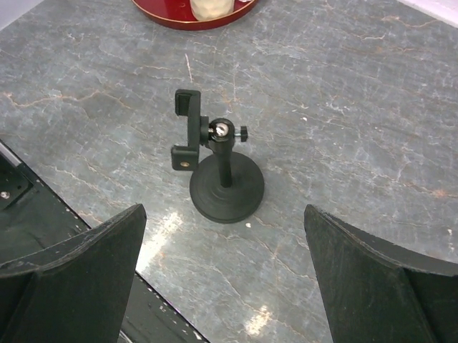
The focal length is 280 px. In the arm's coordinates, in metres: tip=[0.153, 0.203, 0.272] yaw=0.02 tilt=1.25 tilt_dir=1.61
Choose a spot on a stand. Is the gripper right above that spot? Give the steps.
Stand: pixel (226, 185)
Where the gripper would land: (234, 257)
Offset right in the picture ≈ -0.009 m
Offset up in the picture ≈ 0.098 m
Picture right, in the arm's axes = (cos(yaw), sin(yaw)) = (cos(0.02), sin(0.02)) = (1.000, 0.020)
Picture up, in the arm's axes = (-sin(yaw), cos(yaw)) = (-0.020, 1.000)
Move = offset right · picture right + offset up · picture up = -0.009 · (1.000, 0.020) + 0.098 · (-0.020, 1.000) = (-0.011, 0.098) m
Target = tip + move = (0.153, 0.203) + (-0.011, 0.098) = (0.142, 0.301) m
Length of the move = √((-0.011)² + 0.098²) = 0.099 m
Lined up (within 0.02 m)? 0.099 ≥ 0.02, so no
